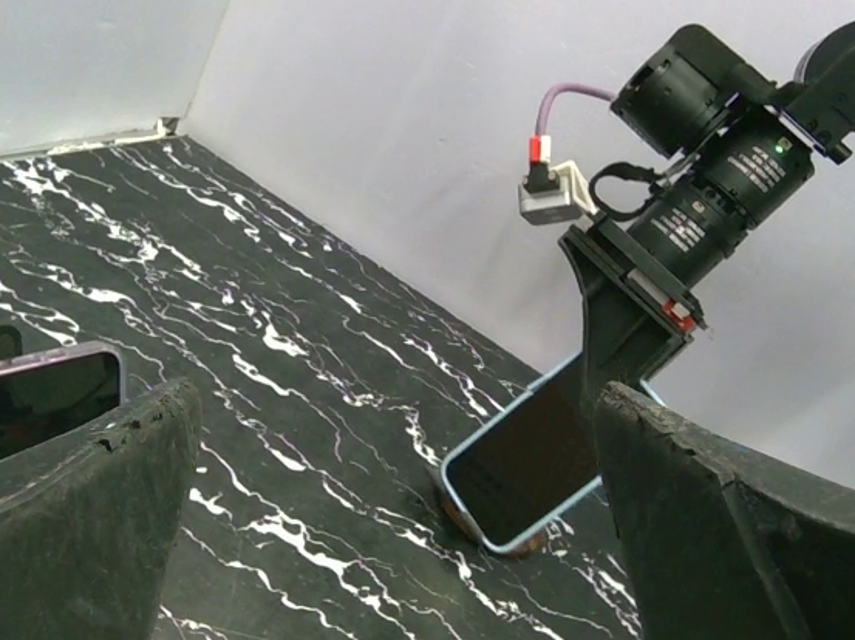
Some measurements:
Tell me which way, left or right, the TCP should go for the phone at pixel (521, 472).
right

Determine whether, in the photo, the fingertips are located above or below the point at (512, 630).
above

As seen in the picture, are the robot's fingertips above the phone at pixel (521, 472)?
yes

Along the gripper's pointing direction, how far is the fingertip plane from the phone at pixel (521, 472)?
11.9 cm

